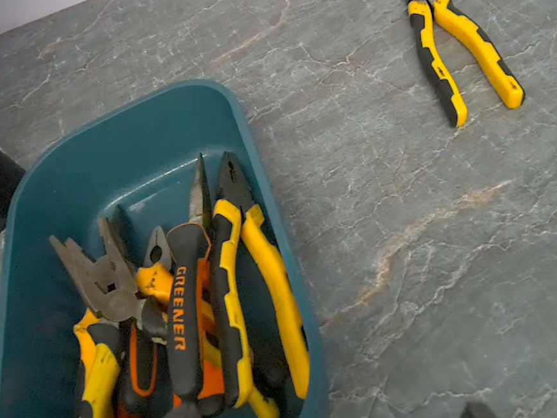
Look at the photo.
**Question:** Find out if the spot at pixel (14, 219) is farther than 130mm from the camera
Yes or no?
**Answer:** yes

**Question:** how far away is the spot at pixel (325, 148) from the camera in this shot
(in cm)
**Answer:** 32.8cm

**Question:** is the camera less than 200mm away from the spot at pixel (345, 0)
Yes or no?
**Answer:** no

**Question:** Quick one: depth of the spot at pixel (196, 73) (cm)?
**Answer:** 41.9cm

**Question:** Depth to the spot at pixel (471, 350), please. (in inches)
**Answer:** 9.1in

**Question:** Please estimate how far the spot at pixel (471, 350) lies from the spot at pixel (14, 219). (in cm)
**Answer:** 28.7cm

